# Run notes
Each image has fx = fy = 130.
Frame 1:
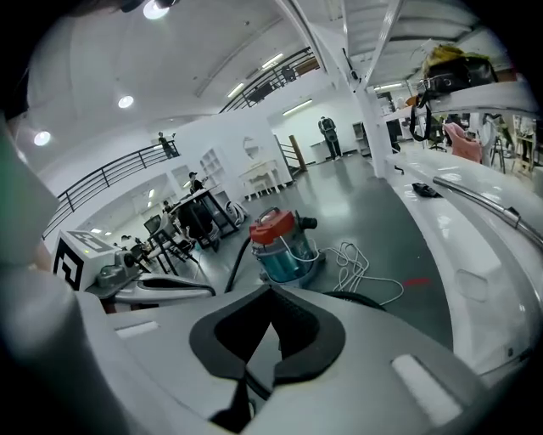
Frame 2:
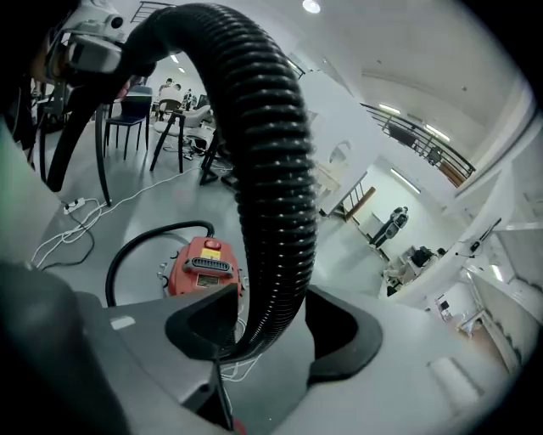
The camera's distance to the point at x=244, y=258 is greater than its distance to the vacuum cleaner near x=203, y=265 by 0.65 metres.
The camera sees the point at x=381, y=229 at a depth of 3.20 metres.
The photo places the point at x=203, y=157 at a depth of 1.83 metres.
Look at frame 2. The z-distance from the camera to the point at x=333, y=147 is 2.51 metres.
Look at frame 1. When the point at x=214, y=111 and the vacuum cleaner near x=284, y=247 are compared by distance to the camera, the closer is the vacuum cleaner near x=284, y=247.
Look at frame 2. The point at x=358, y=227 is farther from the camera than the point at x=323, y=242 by 2.19 metres.
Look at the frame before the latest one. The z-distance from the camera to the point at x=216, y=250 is 1.62 metres.
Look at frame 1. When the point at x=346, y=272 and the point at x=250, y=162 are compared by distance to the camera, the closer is the point at x=346, y=272.
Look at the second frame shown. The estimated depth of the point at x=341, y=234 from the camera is 2.57 metres.
